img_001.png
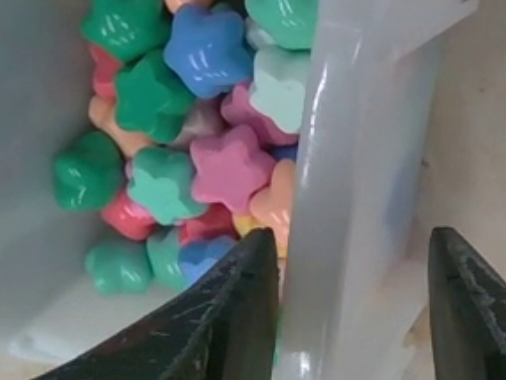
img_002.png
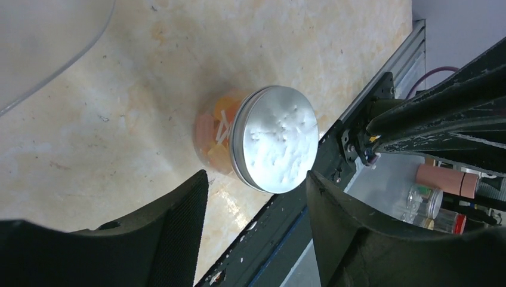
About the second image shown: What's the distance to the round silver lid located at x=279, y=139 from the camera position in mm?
Estimated at 191 millimetres.

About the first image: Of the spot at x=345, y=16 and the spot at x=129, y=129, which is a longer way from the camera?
The spot at x=129, y=129 lies farther out.

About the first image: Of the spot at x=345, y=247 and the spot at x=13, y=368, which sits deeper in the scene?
The spot at x=13, y=368 is farther.

